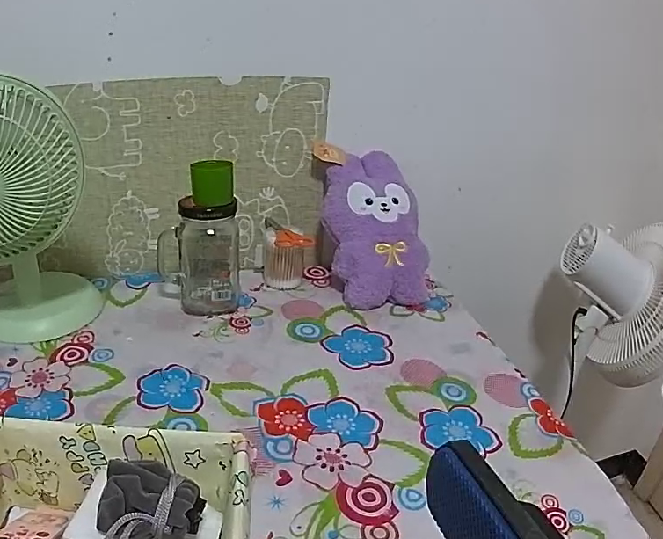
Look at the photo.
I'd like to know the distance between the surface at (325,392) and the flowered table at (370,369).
0.068m.
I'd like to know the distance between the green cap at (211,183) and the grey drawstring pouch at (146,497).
0.419m.
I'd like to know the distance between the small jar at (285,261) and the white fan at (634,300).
0.587m.
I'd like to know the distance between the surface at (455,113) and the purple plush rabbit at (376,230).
0.255m.
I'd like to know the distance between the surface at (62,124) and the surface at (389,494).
0.462m.
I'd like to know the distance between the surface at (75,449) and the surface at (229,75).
0.548m.
